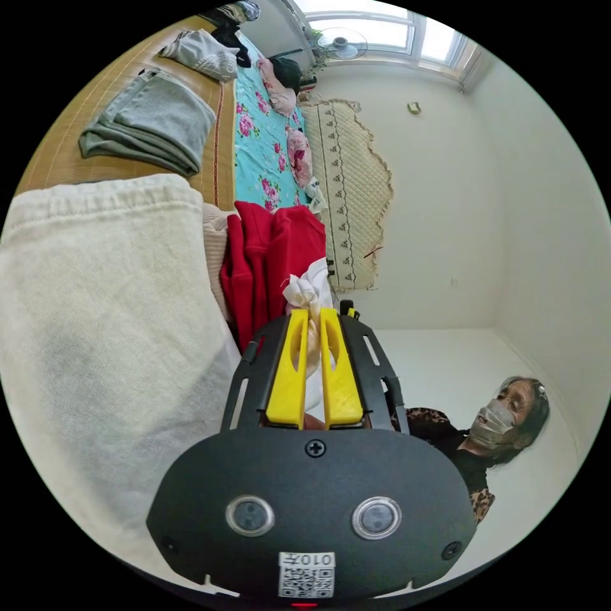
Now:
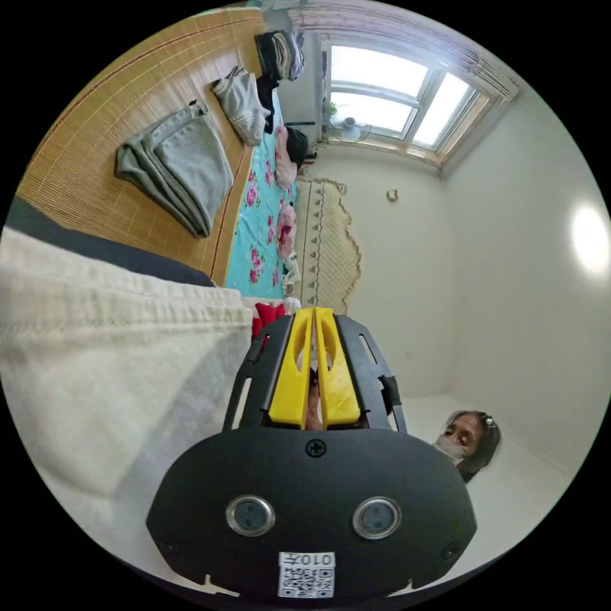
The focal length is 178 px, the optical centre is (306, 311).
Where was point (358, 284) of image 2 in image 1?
[391, 204]
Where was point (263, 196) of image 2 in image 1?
[261, 125]
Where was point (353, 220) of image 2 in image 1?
[375, 136]
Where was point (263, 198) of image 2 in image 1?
[261, 126]
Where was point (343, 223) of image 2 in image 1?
[364, 141]
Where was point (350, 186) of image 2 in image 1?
[362, 103]
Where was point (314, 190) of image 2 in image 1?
[323, 112]
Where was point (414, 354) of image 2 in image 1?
[460, 282]
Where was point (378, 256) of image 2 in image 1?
[410, 173]
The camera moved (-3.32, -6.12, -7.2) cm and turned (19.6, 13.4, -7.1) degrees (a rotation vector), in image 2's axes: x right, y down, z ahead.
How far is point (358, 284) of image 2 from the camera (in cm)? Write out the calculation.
In image 1: (391, 204)
Lens distortion: too large to triangulate
Depth by eye ≈ 157.2 cm
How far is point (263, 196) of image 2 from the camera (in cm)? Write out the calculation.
In image 1: (261, 125)
Lens distortion: too large to triangulate
Depth by eye ≈ 79.5 cm
